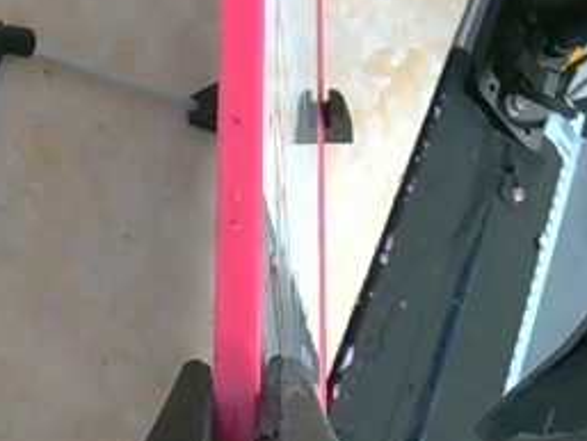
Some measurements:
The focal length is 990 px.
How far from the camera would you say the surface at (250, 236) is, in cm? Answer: 13.1
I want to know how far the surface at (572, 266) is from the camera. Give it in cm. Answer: 62.9
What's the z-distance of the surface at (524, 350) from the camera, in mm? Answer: 576
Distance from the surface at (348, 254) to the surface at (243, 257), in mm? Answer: 354
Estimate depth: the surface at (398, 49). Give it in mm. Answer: 537
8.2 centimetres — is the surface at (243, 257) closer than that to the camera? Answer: no
